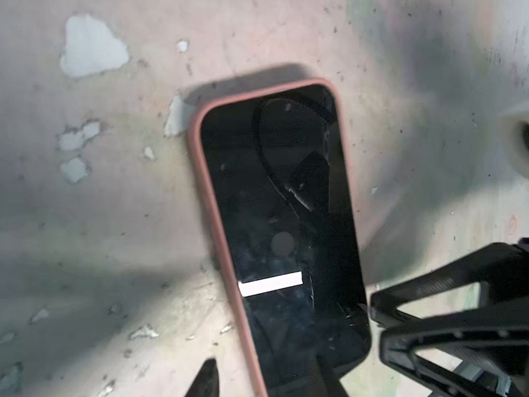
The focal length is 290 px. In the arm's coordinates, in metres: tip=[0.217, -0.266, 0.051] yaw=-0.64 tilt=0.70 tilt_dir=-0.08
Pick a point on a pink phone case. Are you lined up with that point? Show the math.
Pink phone case: pixel (218, 231)
Going straight down, the gripper lands at: (203, 316)
Gap right in the picture ≈ 0.004 m
Gap up in the picture ≈ 0.034 m
Picture right, in the arm's axes = (cos(yaw), sin(yaw)) = (cos(-0.64), sin(-0.64)) = (0.802, -0.597)
Picture up, in the arm's axes = (-sin(yaw), cos(yaw)) = (0.597, 0.802)
Move = gap right · picture right + gap up · picture up = 0.004 · (0.802, -0.597) + 0.034 · (0.597, 0.802) = (0.024, 0.025) m
New position = tip + move = (0.217, -0.266) + (0.024, 0.025) = (0.241, -0.241) m
Distance to move = √(0.024² + 0.025²) = 0.035 m
Lined up (within 0.02 m)? 0.035 ≥ 0.02, so no
